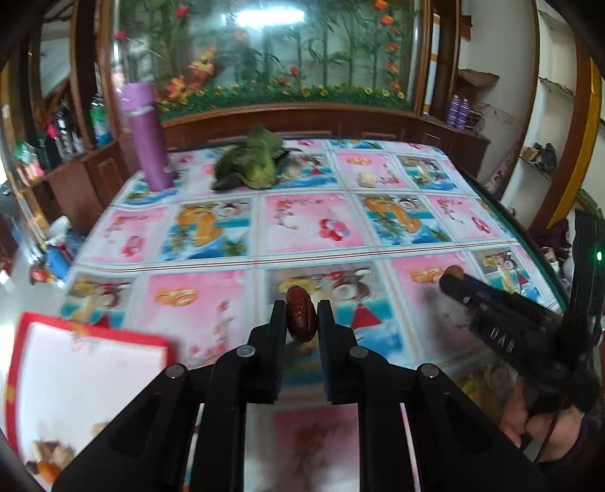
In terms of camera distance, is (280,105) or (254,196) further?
(280,105)

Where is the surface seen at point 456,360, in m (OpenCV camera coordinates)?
(0.154, 0.109, 0.172)

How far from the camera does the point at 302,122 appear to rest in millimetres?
1077

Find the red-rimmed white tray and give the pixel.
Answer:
[86,363]

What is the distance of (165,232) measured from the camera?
0.971 ft

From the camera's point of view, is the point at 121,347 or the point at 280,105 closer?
the point at 121,347

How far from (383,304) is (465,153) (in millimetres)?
1525

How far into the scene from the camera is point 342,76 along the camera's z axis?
3.339 feet

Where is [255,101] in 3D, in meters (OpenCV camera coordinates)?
(-0.235, -0.771, 1.027)

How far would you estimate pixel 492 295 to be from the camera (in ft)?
0.490

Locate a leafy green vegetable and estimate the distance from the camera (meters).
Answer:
(253,159), 0.325 meters

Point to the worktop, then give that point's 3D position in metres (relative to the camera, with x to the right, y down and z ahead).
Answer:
(309,223), at (0.013, -0.034, 0.310)

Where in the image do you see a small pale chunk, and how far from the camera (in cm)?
(367, 178), 37.7 cm

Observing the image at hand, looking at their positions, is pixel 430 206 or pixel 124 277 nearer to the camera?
pixel 124 277

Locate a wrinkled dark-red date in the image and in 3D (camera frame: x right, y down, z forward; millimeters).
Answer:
[300, 313], at (0, 32, 116)

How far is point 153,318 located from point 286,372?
0.148 m

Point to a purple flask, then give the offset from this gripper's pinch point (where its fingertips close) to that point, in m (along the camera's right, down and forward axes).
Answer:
(145, 136), offset (-0.274, -0.236, 0.180)

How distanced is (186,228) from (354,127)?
1.145m

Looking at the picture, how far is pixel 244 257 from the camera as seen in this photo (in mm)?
265

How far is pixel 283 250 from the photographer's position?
0.275m

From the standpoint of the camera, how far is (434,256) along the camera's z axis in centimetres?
27.1

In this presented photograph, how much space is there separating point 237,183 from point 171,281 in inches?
8.01

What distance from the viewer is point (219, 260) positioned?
0.856 ft
